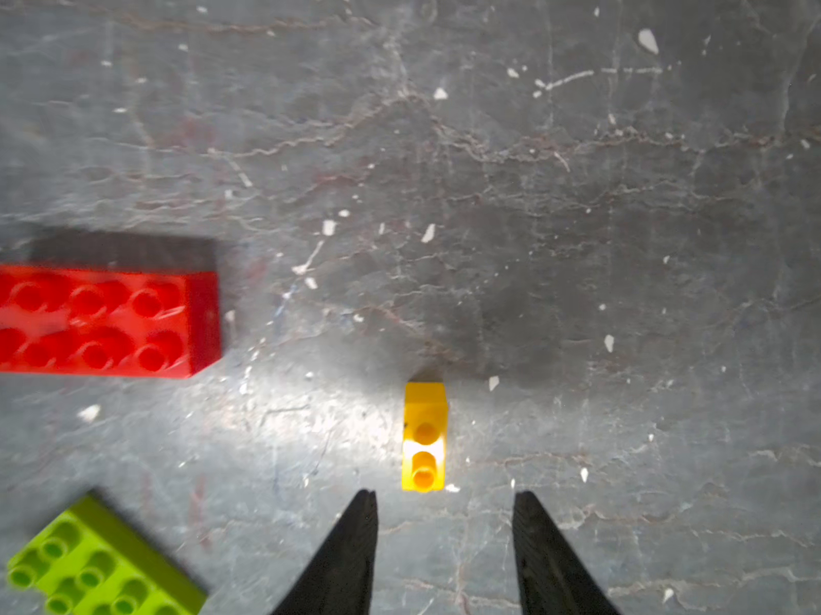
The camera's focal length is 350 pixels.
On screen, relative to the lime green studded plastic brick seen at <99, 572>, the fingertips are higher.
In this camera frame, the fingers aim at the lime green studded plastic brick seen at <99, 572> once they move down.
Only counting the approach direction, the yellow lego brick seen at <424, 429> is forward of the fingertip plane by 0.026 m.
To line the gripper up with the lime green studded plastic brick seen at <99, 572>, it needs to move 0.132 m left.
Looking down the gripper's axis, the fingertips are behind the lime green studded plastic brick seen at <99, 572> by 0.010 m.
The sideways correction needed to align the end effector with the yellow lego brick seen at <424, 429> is 0.010 m left.
